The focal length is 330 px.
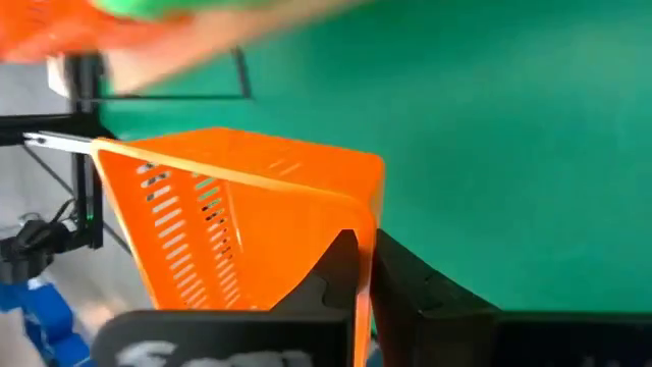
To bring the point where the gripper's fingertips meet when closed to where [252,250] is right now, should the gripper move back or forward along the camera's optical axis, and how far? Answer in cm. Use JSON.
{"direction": "forward", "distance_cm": 7.3}

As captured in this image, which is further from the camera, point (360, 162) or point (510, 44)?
point (510, 44)

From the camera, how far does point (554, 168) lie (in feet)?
0.784

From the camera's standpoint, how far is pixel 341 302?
6.0 cm

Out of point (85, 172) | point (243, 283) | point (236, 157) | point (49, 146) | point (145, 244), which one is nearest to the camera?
point (236, 157)

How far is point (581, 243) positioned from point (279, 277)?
223 mm

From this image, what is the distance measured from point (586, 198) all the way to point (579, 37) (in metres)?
0.110

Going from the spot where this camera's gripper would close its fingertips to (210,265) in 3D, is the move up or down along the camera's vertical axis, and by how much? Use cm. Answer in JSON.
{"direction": "down", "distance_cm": 2.3}

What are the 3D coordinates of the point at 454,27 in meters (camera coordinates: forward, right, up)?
(0.250, 0.098, 0.121)

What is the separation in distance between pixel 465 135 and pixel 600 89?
3.47 inches

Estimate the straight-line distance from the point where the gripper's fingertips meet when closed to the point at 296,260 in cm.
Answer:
7.1

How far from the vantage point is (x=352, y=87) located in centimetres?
30.7

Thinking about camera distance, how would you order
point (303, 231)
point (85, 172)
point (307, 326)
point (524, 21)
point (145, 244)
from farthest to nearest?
point (85, 172) → point (524, 21) → point (303, 231) → point (145, 244) → point (307, 326)

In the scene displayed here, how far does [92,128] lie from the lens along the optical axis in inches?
22.21

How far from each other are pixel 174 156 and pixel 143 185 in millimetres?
40

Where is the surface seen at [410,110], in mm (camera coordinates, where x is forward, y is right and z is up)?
(285, 72, 65)

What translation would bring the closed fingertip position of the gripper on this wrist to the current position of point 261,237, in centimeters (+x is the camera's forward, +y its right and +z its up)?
(6.6, -4.6, -0.9)

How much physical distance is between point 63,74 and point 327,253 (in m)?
0.688

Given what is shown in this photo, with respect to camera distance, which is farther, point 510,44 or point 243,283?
point 510,44

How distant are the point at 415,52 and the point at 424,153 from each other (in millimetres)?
84

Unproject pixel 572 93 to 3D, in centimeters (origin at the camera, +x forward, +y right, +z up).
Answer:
(22.1, 16.6, 6.3)

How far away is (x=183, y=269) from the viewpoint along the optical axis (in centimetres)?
15.9

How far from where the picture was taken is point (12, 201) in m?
3.422

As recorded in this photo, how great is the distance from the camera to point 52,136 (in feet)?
1.678

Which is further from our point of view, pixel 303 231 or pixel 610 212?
pixel 610 212

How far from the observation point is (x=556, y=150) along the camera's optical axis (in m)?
0.235

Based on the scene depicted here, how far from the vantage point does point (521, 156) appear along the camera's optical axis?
24.8 cm
